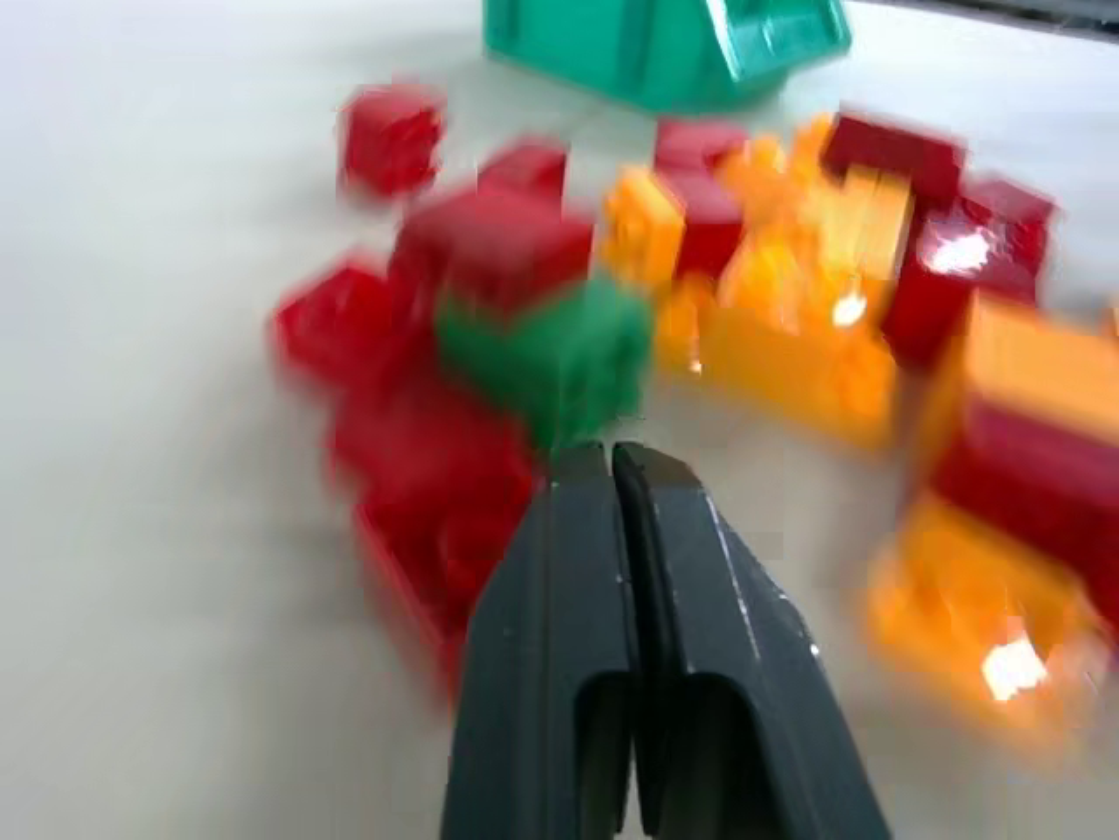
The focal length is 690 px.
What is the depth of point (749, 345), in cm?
16.9
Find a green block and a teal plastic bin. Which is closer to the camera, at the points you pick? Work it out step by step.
Green block: pixel (565, 366), depth ~ 12.8 cm
Teal plastic bin: pixel (667, 56), depth ~ 30.4 cm
Compare the depths: 12.8 < 30.4
Answer: green block
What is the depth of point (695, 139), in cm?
21.4
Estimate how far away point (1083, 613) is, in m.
0.111
